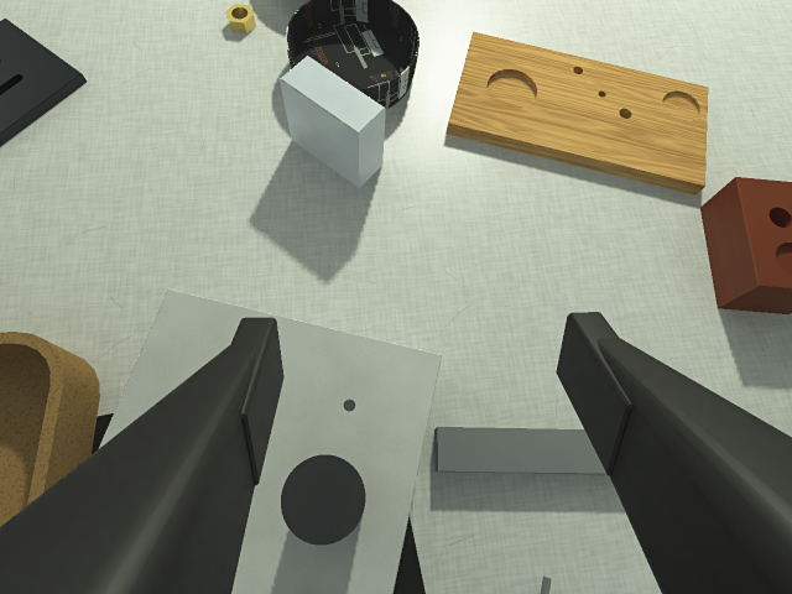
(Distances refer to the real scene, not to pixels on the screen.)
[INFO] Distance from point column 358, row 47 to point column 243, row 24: 0.091 m
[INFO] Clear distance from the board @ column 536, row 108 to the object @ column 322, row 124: 0.056 m
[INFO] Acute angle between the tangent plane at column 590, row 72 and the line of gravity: 90°
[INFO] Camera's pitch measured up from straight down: 22°
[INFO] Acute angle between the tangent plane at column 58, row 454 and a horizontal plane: 90°
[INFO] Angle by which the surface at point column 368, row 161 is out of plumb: 0°
